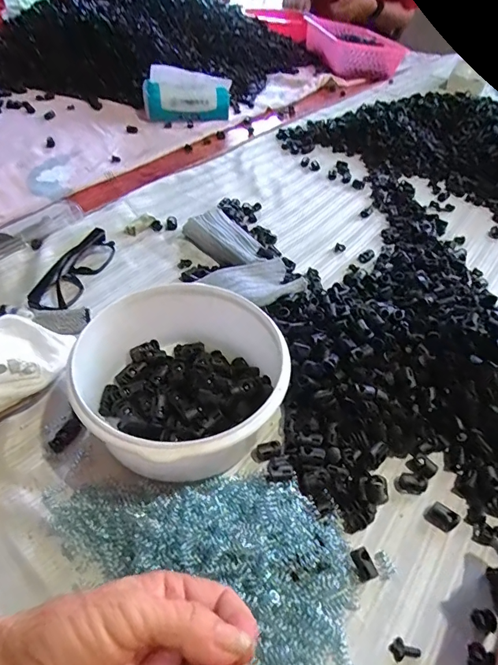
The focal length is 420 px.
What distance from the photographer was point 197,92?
0.853 meters

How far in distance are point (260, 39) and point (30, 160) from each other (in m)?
0.801

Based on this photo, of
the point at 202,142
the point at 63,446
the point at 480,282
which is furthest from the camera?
the point at 202,142

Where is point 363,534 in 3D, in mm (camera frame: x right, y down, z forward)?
(83, 147, 308)

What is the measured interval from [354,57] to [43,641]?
1.315 m

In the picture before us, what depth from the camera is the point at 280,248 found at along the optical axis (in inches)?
21.95

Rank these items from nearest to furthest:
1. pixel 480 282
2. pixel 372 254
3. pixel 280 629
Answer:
pixel 280 629 → pixel 480 282 → pixel 372 254

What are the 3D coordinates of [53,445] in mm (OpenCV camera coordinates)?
(-157, 91, 338)

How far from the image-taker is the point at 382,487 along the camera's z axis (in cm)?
31.8

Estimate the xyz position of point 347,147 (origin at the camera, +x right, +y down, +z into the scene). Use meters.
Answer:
(0.186, -0.349, 0.799)

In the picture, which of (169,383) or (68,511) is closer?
(68,511)

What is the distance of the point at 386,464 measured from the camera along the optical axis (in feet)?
1.140

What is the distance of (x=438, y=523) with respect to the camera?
0.317 metres

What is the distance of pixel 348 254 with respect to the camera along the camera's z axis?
0.556 meters

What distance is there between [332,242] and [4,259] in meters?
0.412

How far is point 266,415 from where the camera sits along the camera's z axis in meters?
0.289

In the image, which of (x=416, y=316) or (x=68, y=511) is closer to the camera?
(x=68, y=511)

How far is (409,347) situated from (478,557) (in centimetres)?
17.5

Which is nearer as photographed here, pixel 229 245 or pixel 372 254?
pixel 229 245

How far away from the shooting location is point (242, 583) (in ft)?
0.873

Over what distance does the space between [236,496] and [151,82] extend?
0.833m

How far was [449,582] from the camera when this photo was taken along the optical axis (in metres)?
0.291

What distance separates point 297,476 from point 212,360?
0.121m
